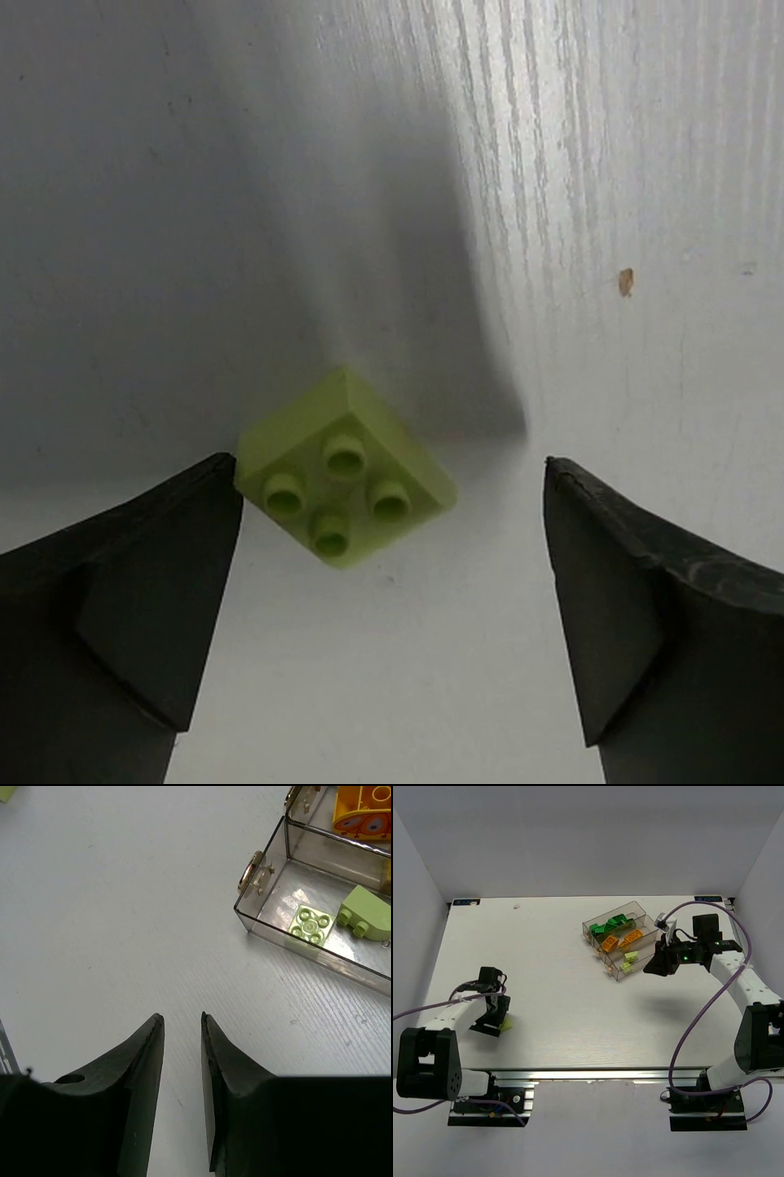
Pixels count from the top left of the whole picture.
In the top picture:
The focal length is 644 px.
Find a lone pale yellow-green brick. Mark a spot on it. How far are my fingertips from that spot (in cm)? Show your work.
Where the fingertips would meet: at (389, 470), depth ~ 14.9 cm
Lone pale yellow-green brick: at (343, 490), depth ~ 13.7 cm
Forward = object depth - fingertip depth = 13.7 - 14.9 = -1.2 cm
Right of the fingertips ~ -0.9 cm
Down from the fingertips ~ 0.3 cm
Distance = sqrt(forward**2 + right**2 + down**2) = sqrt((-1.2)**2 + (-0.9)**2 + 0.3**2) = 1.5 cm
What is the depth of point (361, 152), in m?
0.120
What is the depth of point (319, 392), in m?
0.142
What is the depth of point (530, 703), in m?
0.233
